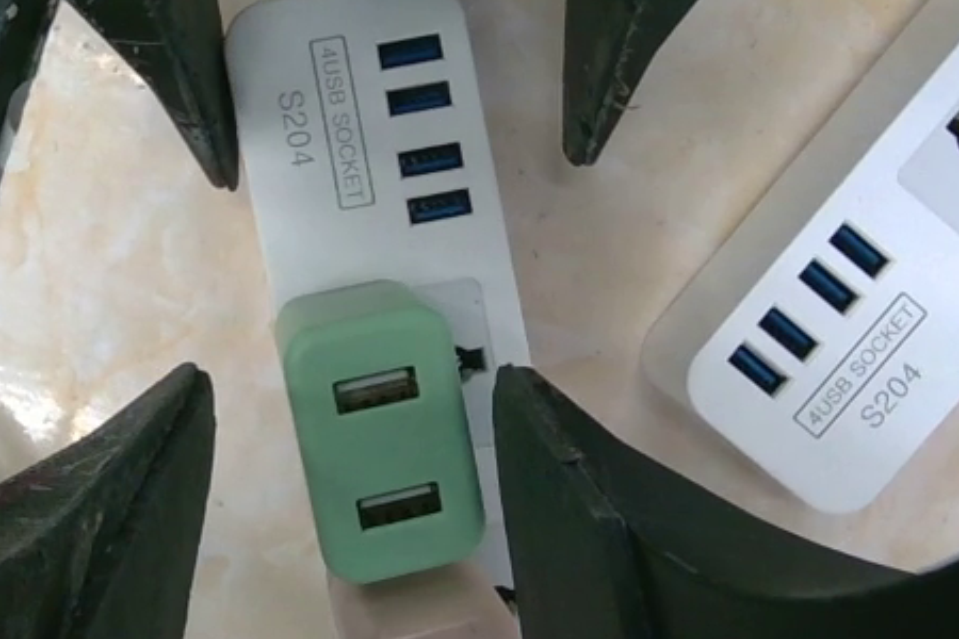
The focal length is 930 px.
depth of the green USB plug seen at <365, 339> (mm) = 134
